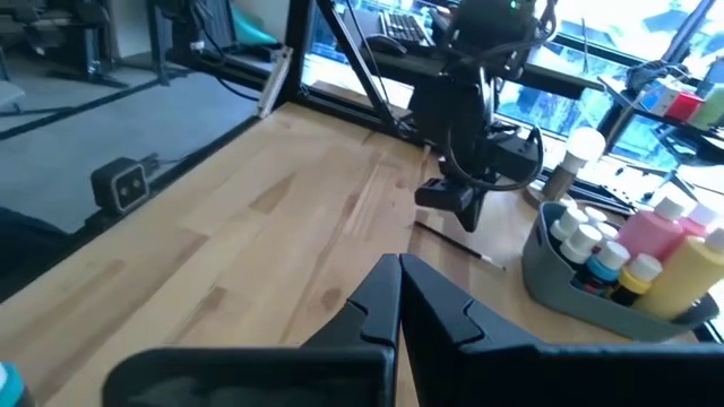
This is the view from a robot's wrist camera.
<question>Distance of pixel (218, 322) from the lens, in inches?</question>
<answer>That's 13.3 in.</answer>
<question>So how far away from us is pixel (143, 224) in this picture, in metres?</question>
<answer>Roughly 0.407 m.</answer>
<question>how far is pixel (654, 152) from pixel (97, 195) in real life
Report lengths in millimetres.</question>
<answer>approx 3980 mm</answer>
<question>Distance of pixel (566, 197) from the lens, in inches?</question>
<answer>Maybe 27.3 in.</answer>
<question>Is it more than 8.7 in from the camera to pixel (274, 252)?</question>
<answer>yes</answer>
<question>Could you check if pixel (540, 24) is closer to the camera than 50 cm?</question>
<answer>yes</answer>
